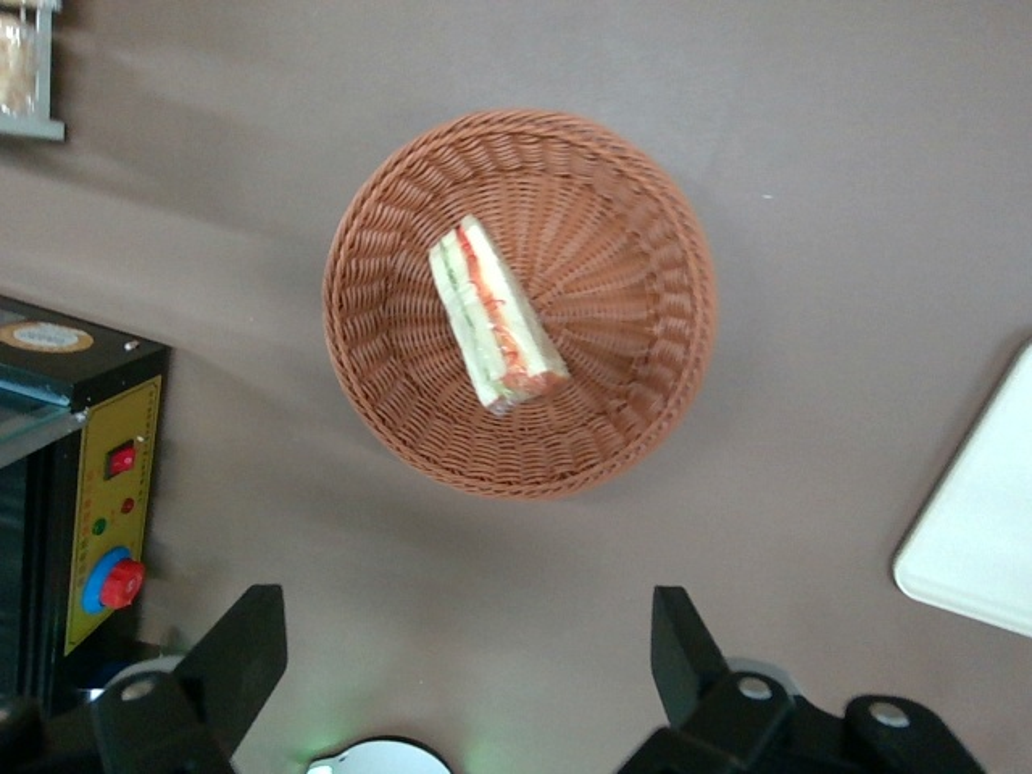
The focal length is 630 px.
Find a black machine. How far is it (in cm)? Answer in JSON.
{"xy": [81, 382], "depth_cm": 43.6}
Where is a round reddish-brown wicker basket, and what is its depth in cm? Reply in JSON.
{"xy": [600, 237], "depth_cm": 48.8}
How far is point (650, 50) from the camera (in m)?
0.45
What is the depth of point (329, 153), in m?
0.49
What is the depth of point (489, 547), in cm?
58.9
